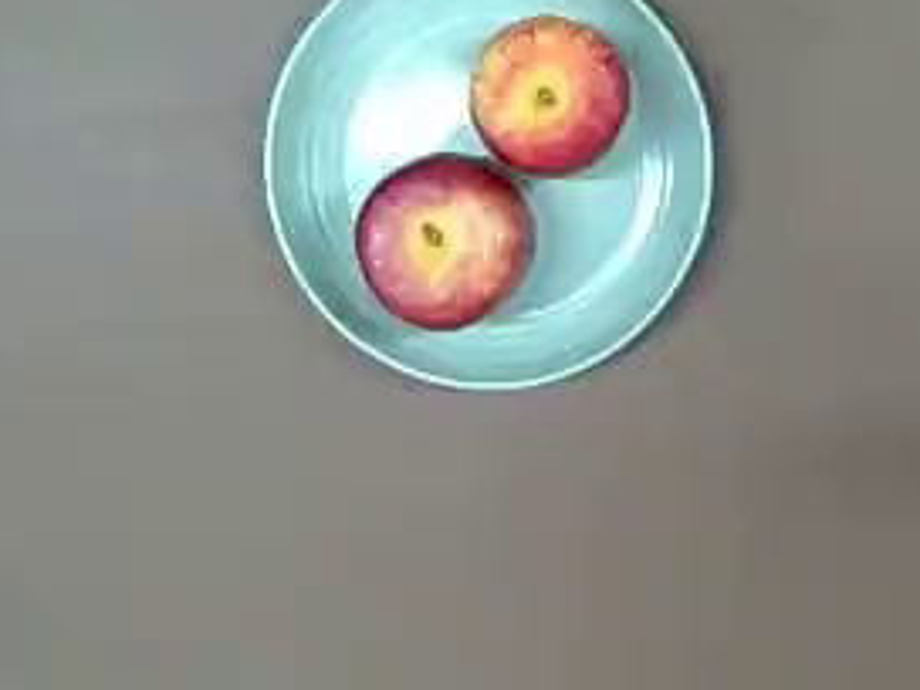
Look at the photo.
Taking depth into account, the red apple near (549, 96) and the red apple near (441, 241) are 7.5 cm apart.
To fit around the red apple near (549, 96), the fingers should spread 6.2 cm.
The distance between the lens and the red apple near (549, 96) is 53.7 cm.
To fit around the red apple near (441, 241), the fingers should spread 7.4 cm.
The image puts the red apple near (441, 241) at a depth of 54.5 cm.
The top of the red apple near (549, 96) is 7.1 cm above the table.
